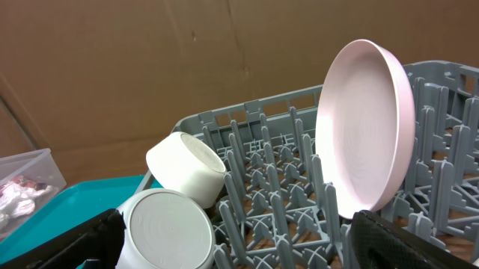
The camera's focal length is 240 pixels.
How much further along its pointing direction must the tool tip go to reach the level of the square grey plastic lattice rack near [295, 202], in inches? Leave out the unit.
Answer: 7.5
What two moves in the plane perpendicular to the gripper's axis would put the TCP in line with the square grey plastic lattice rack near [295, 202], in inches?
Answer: 3.1 to the right and 6.0 down
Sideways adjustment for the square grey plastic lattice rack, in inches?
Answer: 3.1 to the right
